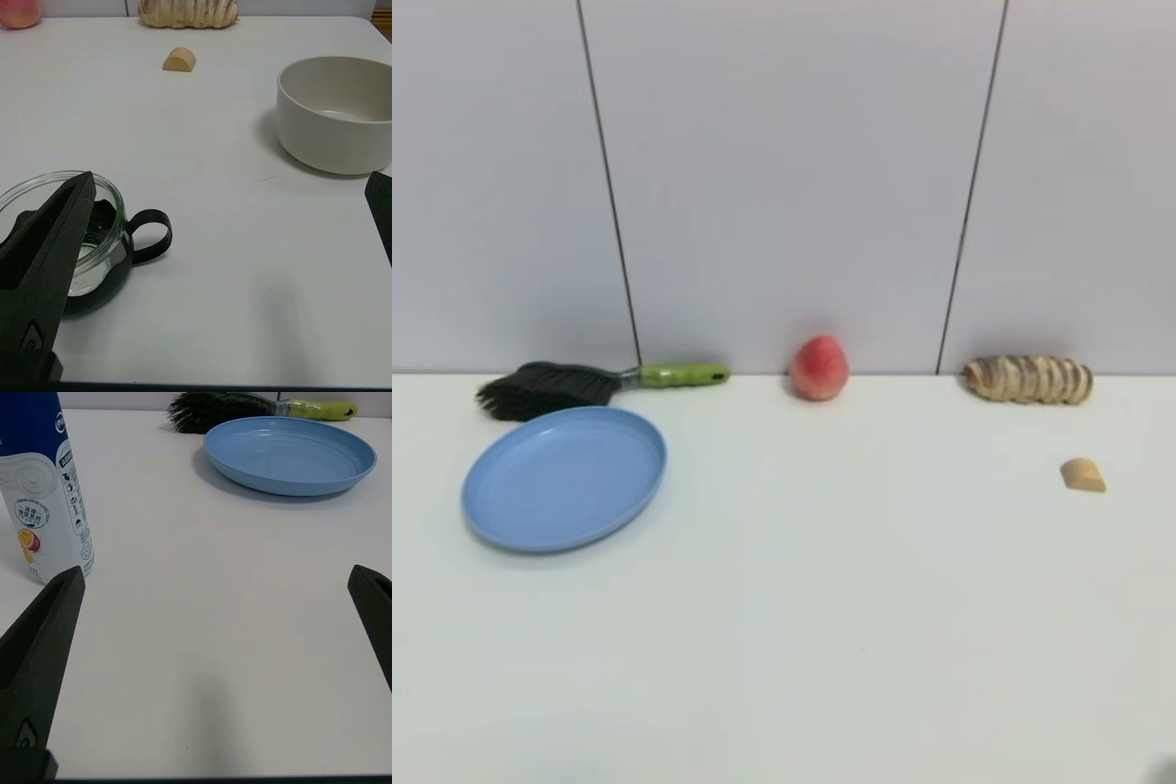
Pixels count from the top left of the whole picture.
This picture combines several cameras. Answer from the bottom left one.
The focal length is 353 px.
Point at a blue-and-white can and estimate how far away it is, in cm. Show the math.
Location: (31, 484)
Opposite edges: (0, 490), (76, 471)
Apparent span = √((76 - 0)² + (490 - 471)²) = 78 px
Actual span ≈ 4.7 cm
Depth = focal length · actual span / apparent span = 353 · 4.7 / 78 = 21.3 cm
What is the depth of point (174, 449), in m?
0.471
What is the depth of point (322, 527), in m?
0.333
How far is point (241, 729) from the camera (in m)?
0.184
